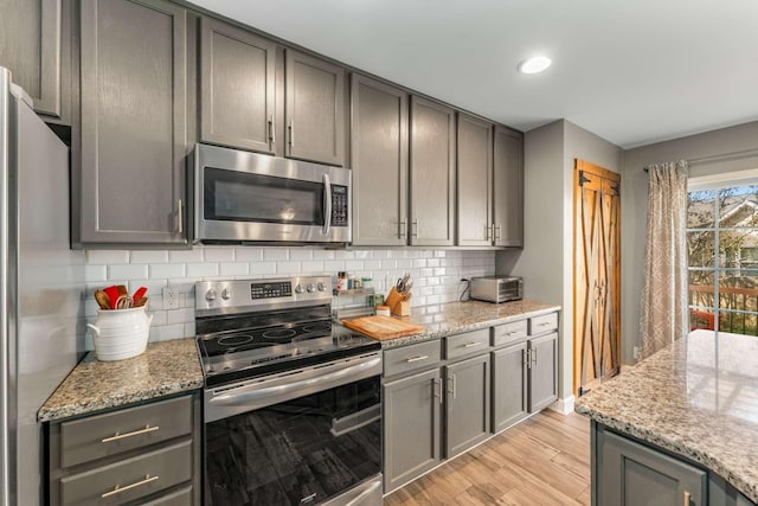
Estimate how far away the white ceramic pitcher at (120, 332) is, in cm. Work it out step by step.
Opposite edges: (87, 326), (150, 326)
Real size ≈ 26.6 cm
Size in the image = 150 - 87 = 63 px
Focal length ≈ 320 px
Distance from the camera = focal length × real size / size in the image = 320 × 26.6 / 63 = 135.1 cm
